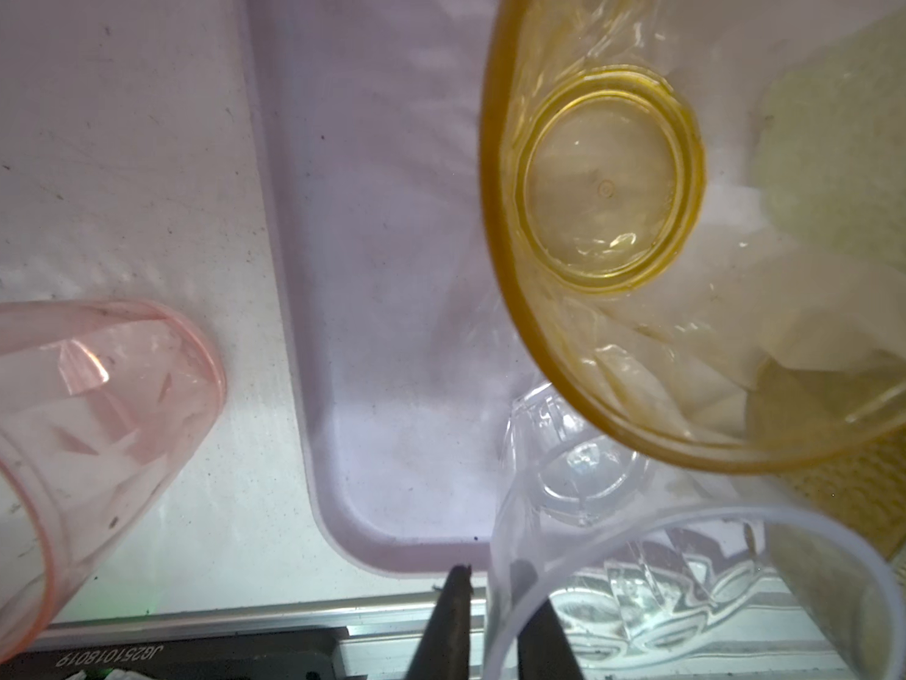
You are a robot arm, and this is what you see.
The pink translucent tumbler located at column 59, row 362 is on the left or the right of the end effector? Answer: left
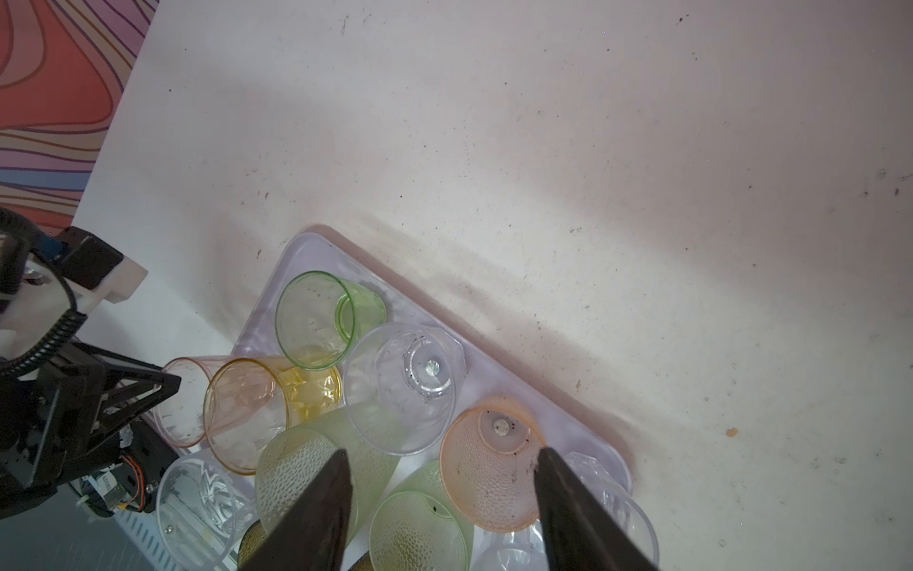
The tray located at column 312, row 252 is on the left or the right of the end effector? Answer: left
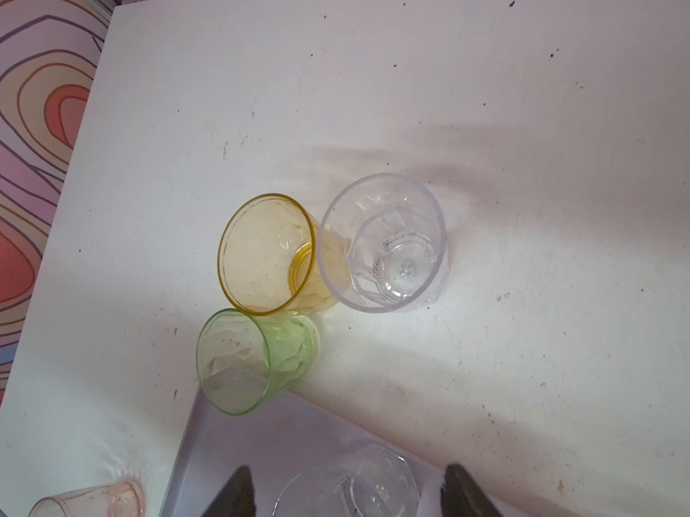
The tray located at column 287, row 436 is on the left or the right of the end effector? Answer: left
